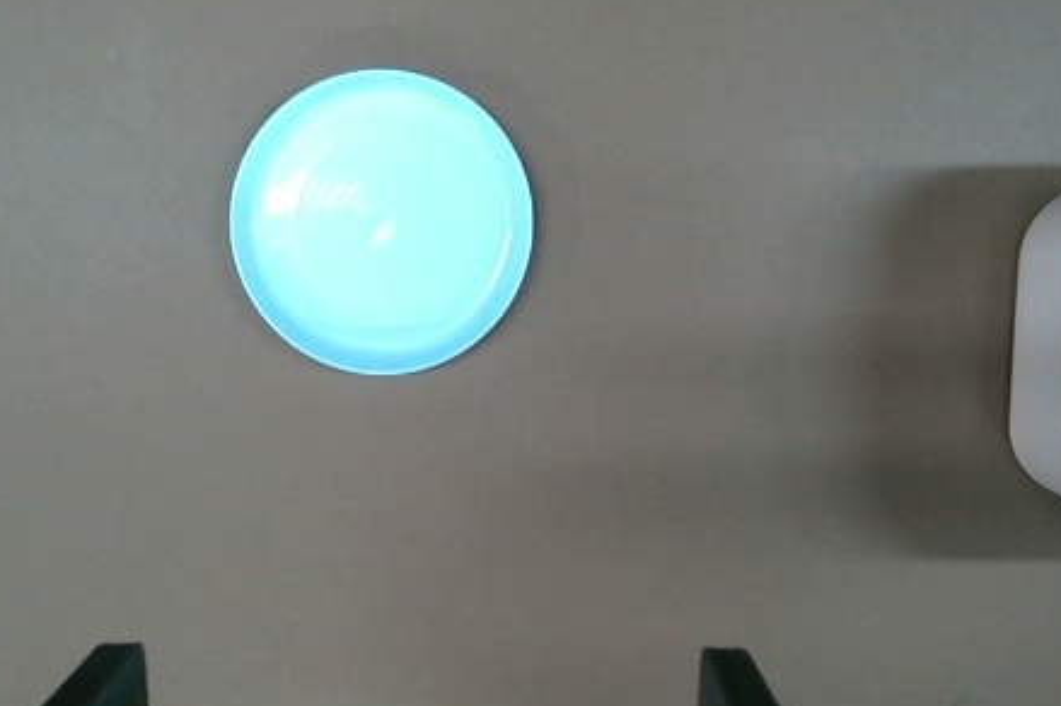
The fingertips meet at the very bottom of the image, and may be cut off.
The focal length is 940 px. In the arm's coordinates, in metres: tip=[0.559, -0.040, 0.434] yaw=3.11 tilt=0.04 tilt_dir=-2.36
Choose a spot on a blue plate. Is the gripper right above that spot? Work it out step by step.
Blue plate: at (380, 192)
Spot straight below the gripper: (450, 401)
Error right in the image ~ -0.040 m
Error up in the image ~ 0.132 m
Image right, in the arm's axes = (cos(yaw), sin(yaw)) = (cos(3.11), sin(3.11)) = (-1.000, 0.032)
Image up, in the arm's axes = (-sin(yaw), cos(yaw)) = (-0.032, -1.000)
Move = error right * image right + error up * image up = -0.040 * (-1.000, 0.032) + 0.132 * (-0.032, -1.000) = (0.036, -0.133) m
New position = tip + move = (0.559, -0.040) + (0.036, -0.133) = (0.595, -0.173) m
Length of the move = sqrt(0.036**2 + (-0.133)**2) = 0.138 m
Lined up (within 0.02 m)? 0.138 >= 0.02, so no
